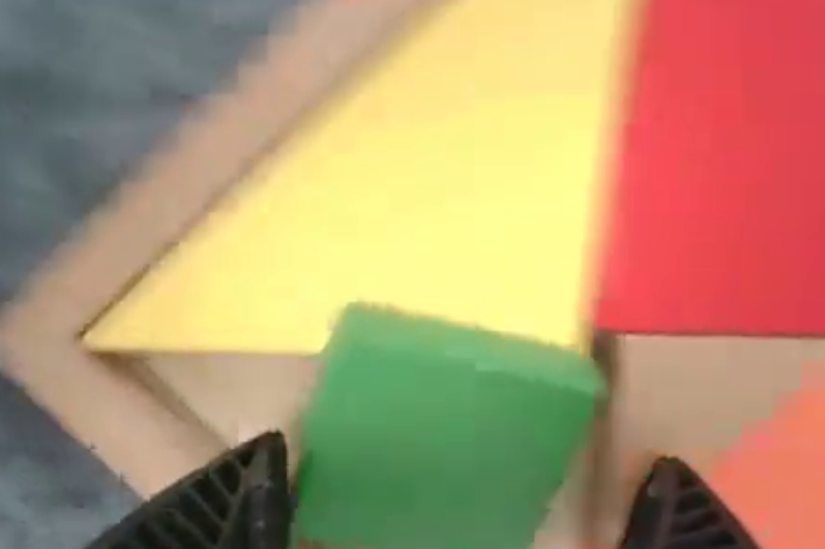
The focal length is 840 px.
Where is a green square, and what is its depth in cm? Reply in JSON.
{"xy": [439, 444], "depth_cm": 11.5}
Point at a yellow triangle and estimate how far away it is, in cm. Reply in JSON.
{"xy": [439, 185], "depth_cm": 11.4}
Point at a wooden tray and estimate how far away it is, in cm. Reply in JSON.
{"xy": [163, 219], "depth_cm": 11.2}
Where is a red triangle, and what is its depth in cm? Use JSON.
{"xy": [753, 146], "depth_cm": 11.1}
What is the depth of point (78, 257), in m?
0.113
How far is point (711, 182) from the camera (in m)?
0.112
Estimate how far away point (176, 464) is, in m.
0.119
